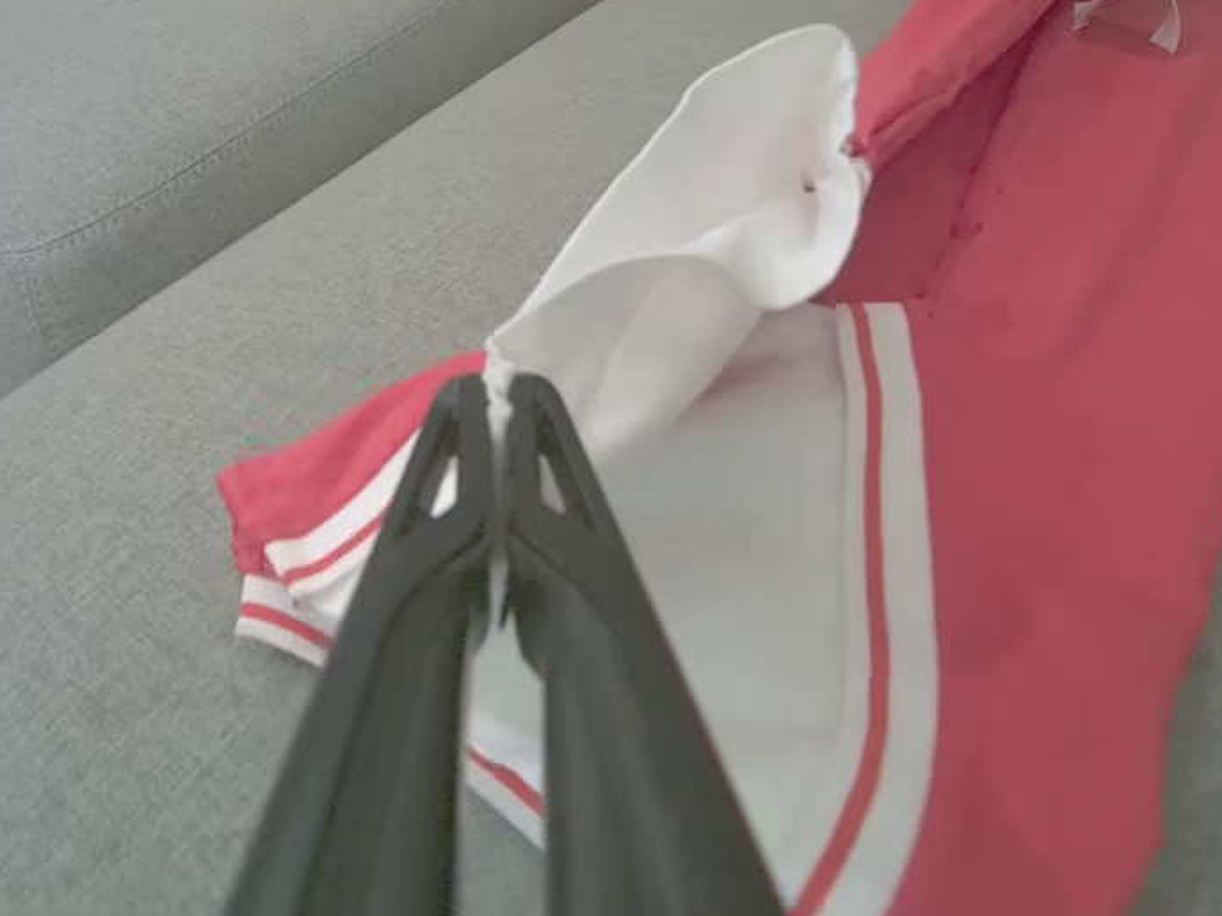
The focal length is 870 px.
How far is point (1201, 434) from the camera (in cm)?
19.3
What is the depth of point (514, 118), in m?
0.38
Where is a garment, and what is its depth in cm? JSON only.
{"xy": [893, 326], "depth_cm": 21.7}
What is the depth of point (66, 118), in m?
0.51
